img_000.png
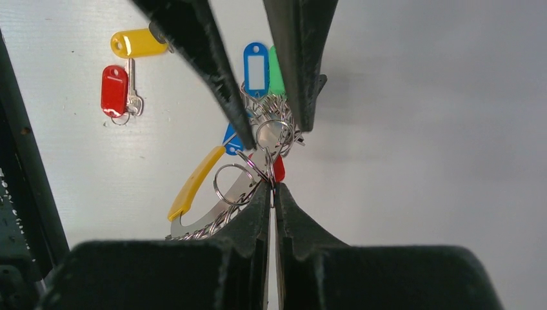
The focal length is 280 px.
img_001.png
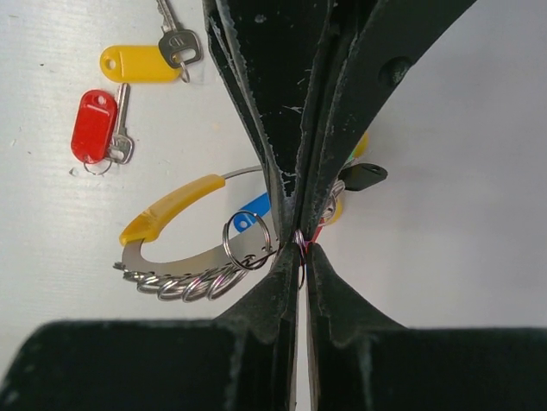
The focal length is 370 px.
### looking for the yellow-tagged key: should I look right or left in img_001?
left

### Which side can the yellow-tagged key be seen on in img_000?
left

